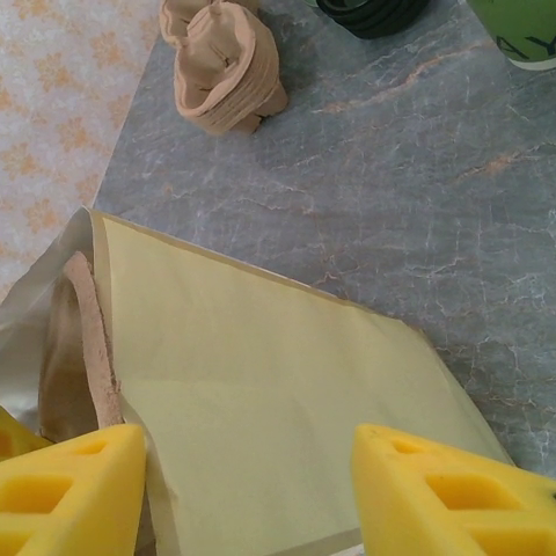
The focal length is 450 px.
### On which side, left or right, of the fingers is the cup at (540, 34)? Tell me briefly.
Right, as far as I can tell.

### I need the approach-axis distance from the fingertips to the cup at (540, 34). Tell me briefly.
Roughly 241 mm.

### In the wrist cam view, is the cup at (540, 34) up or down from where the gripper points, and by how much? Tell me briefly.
About 84 mm up.

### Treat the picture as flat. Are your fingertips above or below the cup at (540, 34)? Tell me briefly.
In the picture, the fingertips are below the cup at (540, 34).

